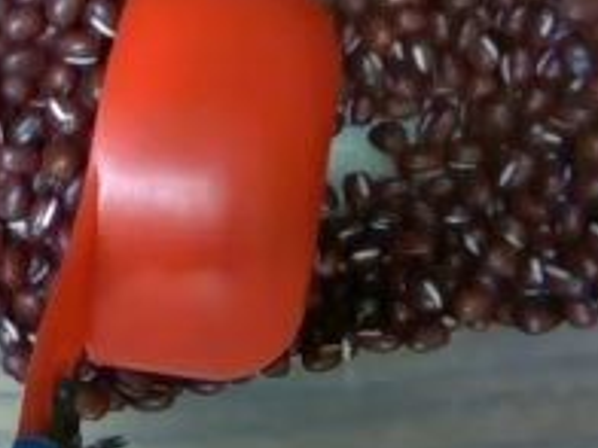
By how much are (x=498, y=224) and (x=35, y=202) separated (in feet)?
0.26

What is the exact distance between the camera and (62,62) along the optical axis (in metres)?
0.15

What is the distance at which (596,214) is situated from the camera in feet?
0.59

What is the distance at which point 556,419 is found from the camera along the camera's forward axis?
0.689 feet

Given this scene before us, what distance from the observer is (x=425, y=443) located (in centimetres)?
20.9

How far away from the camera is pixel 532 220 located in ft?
0.60

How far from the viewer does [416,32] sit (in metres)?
0.17

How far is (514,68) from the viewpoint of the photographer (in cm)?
17.9

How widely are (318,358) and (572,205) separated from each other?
0.05 m

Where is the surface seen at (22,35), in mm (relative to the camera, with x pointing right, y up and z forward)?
(-43, 30, 150)

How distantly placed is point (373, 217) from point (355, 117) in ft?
0.06

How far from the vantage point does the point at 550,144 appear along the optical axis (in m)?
0.18

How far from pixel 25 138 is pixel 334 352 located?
0.212ft

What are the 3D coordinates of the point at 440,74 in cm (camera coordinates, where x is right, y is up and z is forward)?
(2.3, 2.6, 17.9)

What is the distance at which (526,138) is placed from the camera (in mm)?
181

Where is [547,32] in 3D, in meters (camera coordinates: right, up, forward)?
(0.039, 0.032, 0.175)
